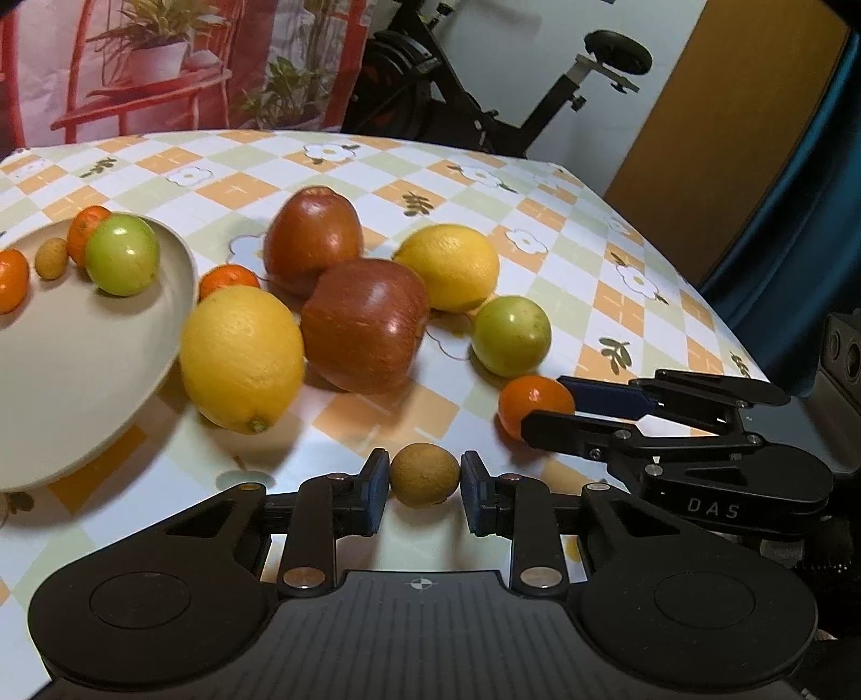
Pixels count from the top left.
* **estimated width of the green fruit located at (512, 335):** 45 millimeters
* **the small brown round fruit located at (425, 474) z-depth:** 144 millimeters
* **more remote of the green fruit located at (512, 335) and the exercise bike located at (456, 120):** the exercise bike
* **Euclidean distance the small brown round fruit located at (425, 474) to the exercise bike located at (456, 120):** 1286 millimeters
